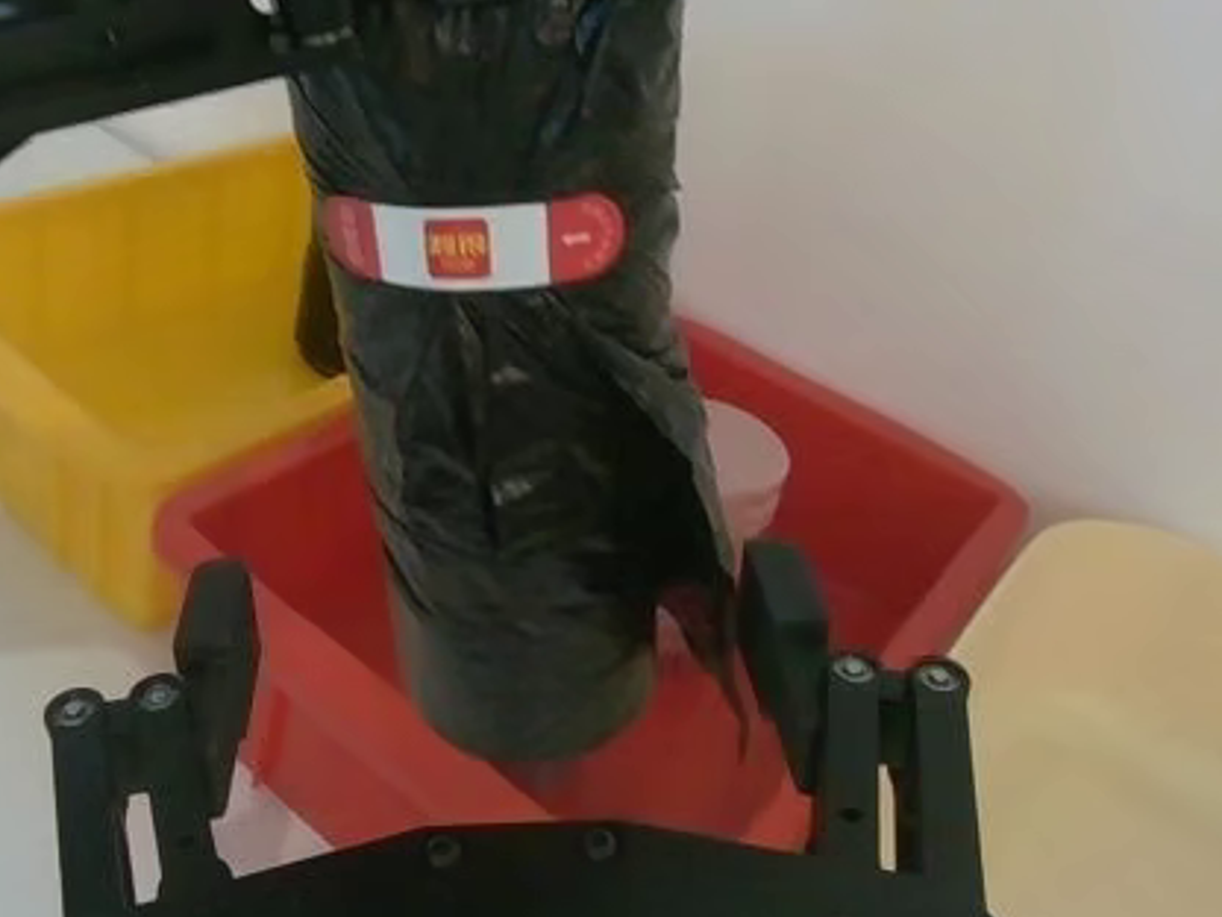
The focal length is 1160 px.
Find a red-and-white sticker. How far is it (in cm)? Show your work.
Pixel: (565, 242)
Edges: (330, 245), (624, 241)
Apparent size = √((624 - 330)² + (245 - 241)²) = 294 px
Real size ≈ 3.5 cm
Depth = focal length × real size / apparent size = 1160 × 3.5 / 294 = 13.8 cm
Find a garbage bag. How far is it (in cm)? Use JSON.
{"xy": [533, 424], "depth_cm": 14.3}
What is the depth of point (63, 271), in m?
0.470
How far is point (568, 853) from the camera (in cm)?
11.3
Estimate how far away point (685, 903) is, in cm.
10.8
